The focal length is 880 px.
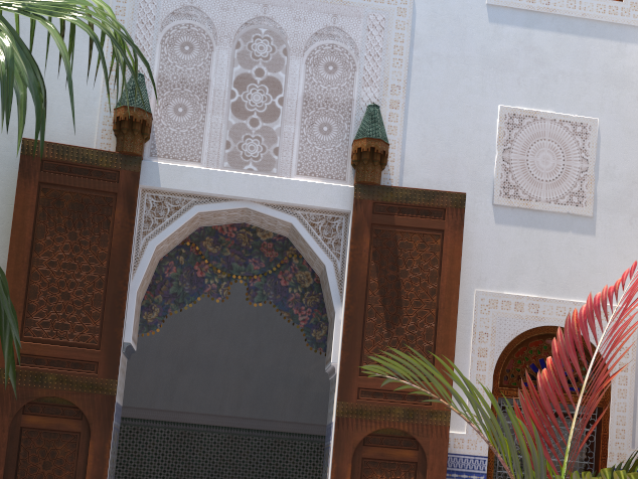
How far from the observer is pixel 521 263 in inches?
186

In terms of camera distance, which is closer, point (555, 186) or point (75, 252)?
point (75, 252)

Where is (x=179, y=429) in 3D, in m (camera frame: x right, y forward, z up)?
(-1.13, 6.96, -1.51)

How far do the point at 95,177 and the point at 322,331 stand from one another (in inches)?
55.3

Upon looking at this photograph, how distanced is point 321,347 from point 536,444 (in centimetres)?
161

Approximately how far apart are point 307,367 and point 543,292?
293cm

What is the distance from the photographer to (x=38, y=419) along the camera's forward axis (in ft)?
13.5

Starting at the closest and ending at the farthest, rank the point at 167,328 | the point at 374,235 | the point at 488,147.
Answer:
the point at 374,235
the point at 488,147
the point at 167,328

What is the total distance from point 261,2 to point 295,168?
91 cm

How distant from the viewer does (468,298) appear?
464 centimetres

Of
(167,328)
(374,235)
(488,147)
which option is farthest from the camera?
(167,328)

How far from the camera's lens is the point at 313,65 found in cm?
488

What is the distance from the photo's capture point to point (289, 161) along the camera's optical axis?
472 centimetres

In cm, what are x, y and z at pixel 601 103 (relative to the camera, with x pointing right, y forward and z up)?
(154, 502, 73)

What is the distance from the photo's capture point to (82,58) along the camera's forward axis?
4.74 m

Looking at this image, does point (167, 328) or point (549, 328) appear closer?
point (549, 328)

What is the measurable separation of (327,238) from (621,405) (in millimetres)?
1778

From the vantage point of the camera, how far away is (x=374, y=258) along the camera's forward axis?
4.55 meters

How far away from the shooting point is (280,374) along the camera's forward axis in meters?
7.17

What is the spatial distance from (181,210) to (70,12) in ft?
4.57

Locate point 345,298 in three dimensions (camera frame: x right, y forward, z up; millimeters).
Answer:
(135, 4492, -298)

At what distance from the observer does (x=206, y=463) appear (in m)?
6.91

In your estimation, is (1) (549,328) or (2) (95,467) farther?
(1) (549,328)
